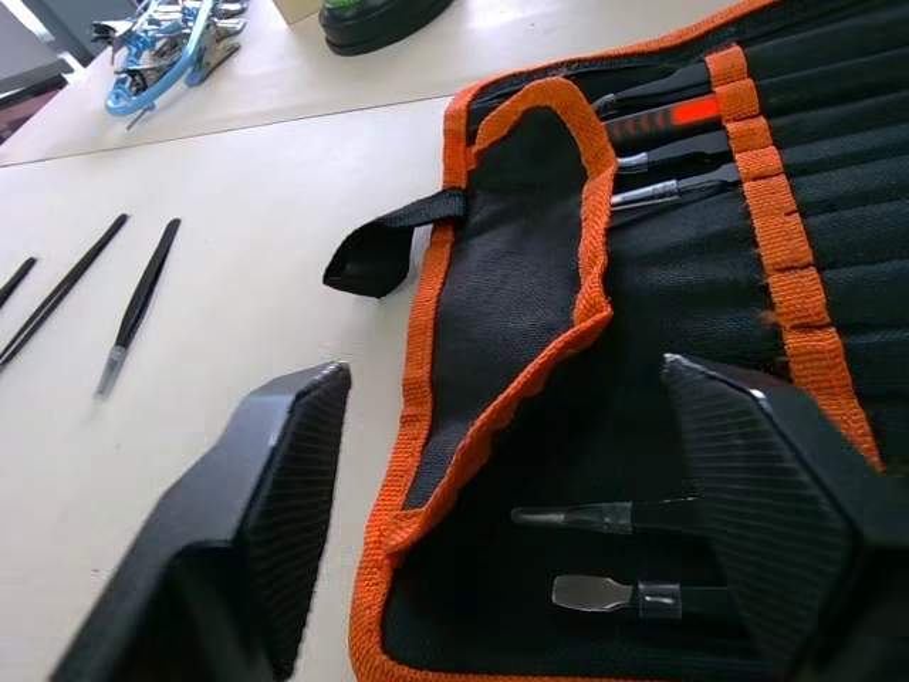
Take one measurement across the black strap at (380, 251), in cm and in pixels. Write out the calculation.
Physical size: about 4.5 cm
Opposite edges: (345, 292), (432, 194)
Size in pixels = sqrt((432 - 345)^2 + (292 - 194)^2) = 131 px
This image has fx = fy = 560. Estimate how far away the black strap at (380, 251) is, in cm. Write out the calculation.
Depth = focal length * physical size / size in pixels = 560 * 4.5 / 131 = 19.2 cm
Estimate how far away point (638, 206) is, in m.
0.16
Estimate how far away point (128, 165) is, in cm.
38.3
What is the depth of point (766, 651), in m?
0.07
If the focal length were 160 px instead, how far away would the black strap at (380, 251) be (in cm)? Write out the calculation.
Depth = focal length * physical size / size in pixels = 160 * 4.5 / 131 = 5.5 cm
